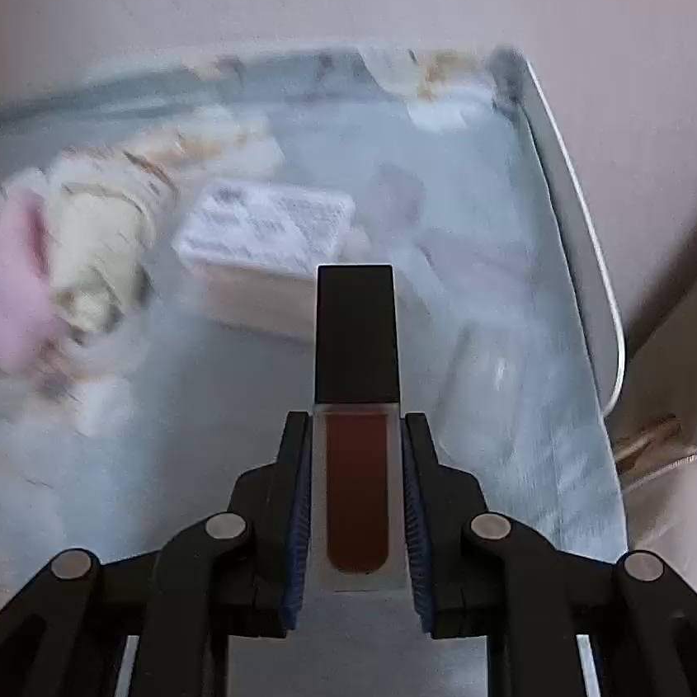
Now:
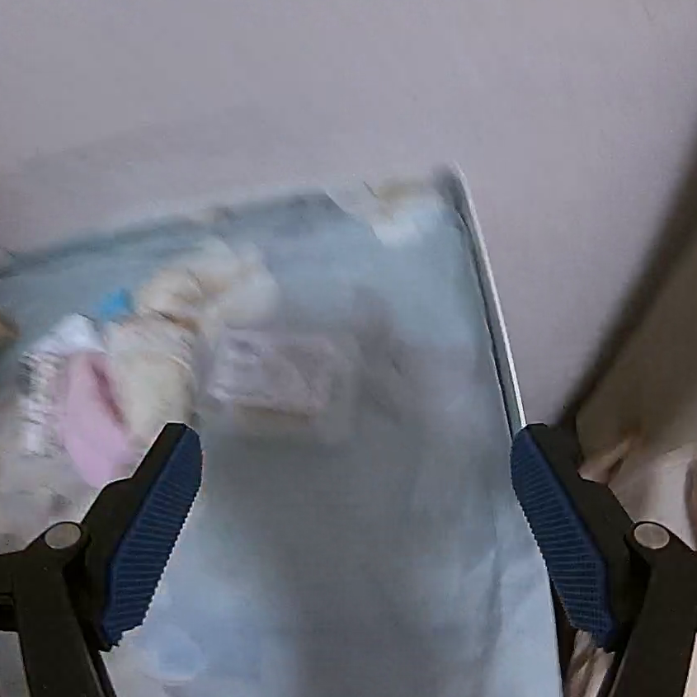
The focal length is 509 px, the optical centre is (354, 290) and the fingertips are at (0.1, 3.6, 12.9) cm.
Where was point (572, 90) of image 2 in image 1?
out of view
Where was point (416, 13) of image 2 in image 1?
out of view
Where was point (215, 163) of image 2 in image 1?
[233, 4]
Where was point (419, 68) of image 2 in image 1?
out of view
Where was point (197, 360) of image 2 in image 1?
[162, 211]
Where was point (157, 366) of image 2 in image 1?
[106, 203]
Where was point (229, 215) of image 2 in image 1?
[238, 68]
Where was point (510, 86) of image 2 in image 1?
out of view
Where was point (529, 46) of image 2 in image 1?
out of view
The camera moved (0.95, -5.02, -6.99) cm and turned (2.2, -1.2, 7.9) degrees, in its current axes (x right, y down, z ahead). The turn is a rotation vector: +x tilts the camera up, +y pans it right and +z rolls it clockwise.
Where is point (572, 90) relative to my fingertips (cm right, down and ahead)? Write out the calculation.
Match in image 1: out of view, so can't triangulate
Depth ≈ 27.6 cm
Right of the camera ≈ 13.5 cm
Down from the camera ≈ -12.4 cm
Offset = (right, down, depth) - fingertips = (13.5, -12.4, 27.6) - (0.1, 3.6, 12.9) = (13.4, -16.0, 14.7) cm
Is that point where the fingertips would close? no
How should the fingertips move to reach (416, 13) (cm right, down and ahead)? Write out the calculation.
Match in image 1: out of view, so can't triangulate
Depth ≈ 24.3 cm
Right of the camera ≈ 3.4 cm
Down from the camera ≈ -14.9 cm
Offset = (right, down, depth) - fingertips = (3.4, -14.9, 24.3) - (0.1, 3.6, 12.9) = (3.3, -18.5, 11.4) cm
Is that point where the fingertips would close? no
